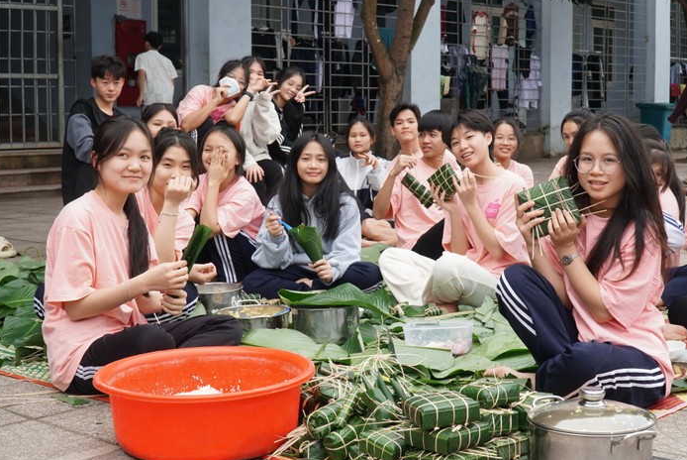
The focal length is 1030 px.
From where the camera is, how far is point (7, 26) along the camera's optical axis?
38.3ft

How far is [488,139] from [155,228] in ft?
6.57

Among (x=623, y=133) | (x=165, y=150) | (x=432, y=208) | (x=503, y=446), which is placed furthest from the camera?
(x=432, y=208)

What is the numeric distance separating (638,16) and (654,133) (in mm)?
15212

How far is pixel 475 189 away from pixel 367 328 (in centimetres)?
93

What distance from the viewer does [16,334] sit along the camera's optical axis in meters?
4.97

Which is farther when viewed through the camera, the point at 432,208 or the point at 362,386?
the point at 432,208

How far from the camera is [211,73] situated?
11964 millimetres

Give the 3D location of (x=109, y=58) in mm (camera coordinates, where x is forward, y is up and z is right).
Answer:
(6850, 1133, -1553)

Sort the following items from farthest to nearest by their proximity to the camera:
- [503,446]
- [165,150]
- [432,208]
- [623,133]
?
[432,208], [165,150], [623,133], [503,446]

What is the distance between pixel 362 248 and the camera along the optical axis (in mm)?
6928

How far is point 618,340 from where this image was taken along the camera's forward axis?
12.4ft

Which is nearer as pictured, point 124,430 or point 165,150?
point 124,430

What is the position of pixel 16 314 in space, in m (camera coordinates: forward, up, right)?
(5.25, -0.43, -1.66)

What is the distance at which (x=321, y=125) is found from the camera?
14518 millimetres

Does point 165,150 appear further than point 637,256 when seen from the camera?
Yes

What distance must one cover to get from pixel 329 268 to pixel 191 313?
2.88 feet

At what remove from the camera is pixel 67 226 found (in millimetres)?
3892

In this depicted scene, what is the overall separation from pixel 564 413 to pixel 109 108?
15.9ft

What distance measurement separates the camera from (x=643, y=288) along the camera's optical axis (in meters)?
3.72

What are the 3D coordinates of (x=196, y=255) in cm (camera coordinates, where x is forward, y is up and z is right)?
(464, -11, -66)

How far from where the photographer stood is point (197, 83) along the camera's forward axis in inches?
471

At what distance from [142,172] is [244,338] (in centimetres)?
91
